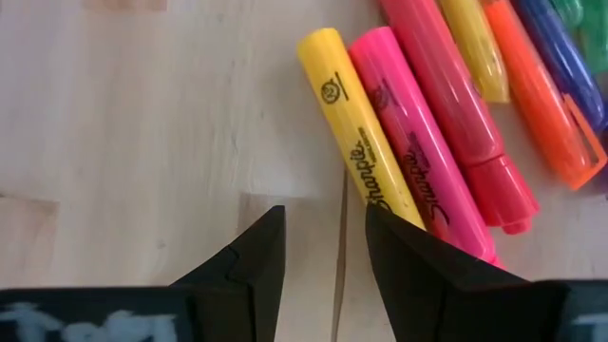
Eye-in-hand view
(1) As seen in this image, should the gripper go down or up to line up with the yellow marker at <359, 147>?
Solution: Up
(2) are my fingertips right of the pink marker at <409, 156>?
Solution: No
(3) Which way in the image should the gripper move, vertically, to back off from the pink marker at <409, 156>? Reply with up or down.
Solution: Down
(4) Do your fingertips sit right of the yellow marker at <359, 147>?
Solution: No
